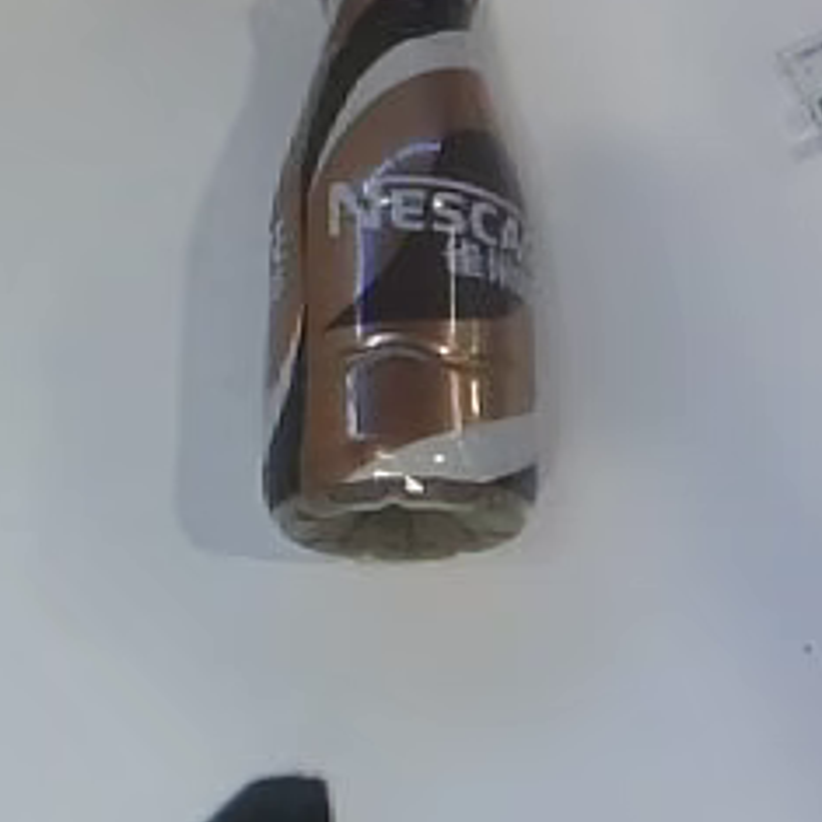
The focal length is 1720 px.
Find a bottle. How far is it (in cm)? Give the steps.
Pixel: (400, 456)
Opposite edges: (278, 199), (519, 199)
Size in pixels = 519 − 278 = 241 px
Actual size ≈ 5.1 cm
Distance from the camera = focal length × actual size / size in pixels = 1720 × 5.1 / 241 = 36.4 cm
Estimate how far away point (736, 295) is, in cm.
42.6
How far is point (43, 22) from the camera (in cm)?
41.8
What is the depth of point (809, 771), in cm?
39.5
